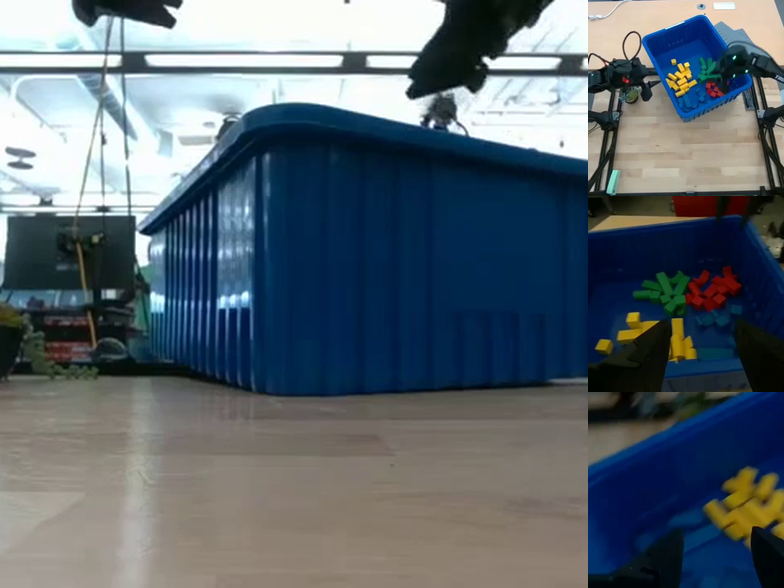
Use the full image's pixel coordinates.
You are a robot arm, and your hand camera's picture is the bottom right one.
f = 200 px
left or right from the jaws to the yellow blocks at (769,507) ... right
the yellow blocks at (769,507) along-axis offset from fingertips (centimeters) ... 28
